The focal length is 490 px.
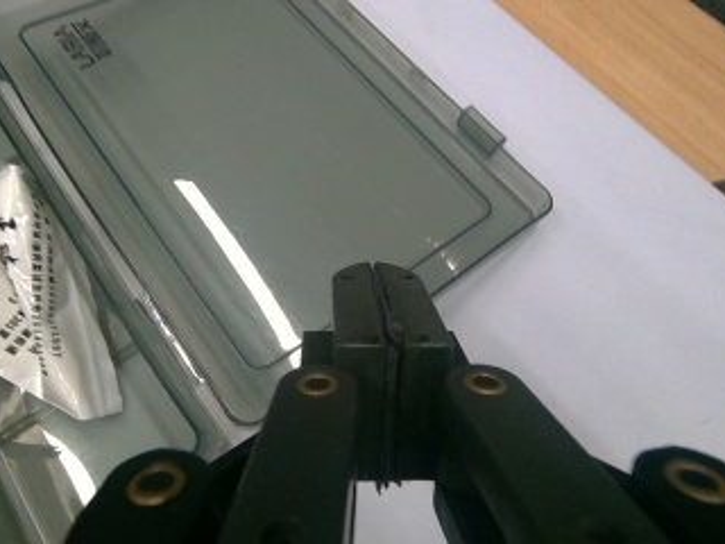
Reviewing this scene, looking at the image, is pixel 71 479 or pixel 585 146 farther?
pixel 585 146

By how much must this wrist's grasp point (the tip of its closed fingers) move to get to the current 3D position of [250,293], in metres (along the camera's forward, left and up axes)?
(0.063, 0.042, -0.001)

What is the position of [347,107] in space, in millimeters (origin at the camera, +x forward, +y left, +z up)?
(206, 6, 69)

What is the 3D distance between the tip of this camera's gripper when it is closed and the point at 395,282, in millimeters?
16

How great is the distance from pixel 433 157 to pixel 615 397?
0.109 meters

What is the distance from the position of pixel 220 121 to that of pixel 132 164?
4.0 cm

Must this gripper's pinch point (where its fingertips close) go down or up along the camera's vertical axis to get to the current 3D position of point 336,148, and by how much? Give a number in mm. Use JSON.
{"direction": "up", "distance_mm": 56}

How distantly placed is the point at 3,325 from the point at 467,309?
0.158 meters

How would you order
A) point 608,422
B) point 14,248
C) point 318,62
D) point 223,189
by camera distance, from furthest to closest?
1. point 318,62
2. point 223,189
3. point 608,422
4. point 14,248

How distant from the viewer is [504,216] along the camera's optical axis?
192mm

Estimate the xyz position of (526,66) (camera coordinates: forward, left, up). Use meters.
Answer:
(0.218, -0.071, 0.089)

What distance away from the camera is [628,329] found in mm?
180

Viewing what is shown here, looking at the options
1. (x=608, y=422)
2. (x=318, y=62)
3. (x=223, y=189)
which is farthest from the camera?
(x=318, y=62)

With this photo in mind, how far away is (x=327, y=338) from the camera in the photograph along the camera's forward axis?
8.7 cm

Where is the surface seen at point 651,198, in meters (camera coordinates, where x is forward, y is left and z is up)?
(0.198, -0.112, 0.029)

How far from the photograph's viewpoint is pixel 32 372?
0.156 m

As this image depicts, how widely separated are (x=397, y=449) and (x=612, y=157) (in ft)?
0.566

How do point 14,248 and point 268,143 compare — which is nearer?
point 14,248

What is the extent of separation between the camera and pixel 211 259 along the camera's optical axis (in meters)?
0.180

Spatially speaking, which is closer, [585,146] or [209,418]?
[209,418]

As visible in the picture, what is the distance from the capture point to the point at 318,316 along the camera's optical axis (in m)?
0.175

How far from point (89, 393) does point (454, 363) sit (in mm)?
124

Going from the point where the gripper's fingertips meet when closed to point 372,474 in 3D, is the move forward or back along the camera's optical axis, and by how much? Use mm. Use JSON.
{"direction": "back", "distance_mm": 32}

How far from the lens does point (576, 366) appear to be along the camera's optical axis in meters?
0.174

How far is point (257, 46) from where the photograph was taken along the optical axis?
8.48 inches

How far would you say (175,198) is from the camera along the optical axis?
7.37 inches

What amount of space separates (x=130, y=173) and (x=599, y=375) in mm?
189
